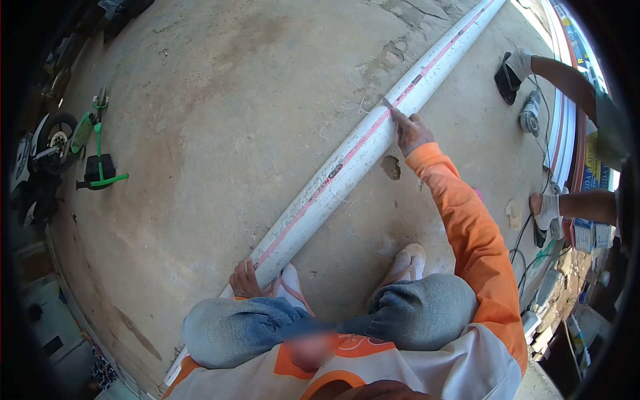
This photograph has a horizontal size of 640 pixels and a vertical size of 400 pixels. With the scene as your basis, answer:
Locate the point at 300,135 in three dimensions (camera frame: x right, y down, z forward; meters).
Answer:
(-0.060, -0.185, 0.515)

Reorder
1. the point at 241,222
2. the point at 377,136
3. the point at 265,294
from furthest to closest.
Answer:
the point at 241,222 → the point at 265,294 → the point at 377,136

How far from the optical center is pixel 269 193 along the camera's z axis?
539 millimetres

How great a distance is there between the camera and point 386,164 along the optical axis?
1.663 ft

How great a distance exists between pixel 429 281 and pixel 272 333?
9.11 inches

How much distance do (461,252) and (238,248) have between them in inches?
22.30

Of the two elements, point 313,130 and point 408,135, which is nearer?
point 408,135

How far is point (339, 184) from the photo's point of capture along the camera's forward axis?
1.413ft

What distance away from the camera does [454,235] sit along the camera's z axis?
293 mm

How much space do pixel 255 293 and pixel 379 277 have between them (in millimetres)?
341

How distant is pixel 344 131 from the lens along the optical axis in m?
0.507

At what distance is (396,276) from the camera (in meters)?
0.500

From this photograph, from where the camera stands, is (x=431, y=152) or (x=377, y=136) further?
(x=377, y=136)

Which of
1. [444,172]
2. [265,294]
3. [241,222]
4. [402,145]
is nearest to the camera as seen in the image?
[444,172]

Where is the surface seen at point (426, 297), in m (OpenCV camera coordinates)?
(0.113, 0.100, 0.186)

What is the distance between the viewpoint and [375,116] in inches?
16.34

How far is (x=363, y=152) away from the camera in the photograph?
42.1 centimetres

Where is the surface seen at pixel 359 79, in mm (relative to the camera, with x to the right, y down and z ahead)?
(102, -350, 486)

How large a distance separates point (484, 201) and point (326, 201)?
0.486 m

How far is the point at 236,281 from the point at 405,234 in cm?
46.5

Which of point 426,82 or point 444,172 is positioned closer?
point 444,172

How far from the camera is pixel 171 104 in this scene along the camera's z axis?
52.4cm

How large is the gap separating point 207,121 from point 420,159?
59.5 centimetres
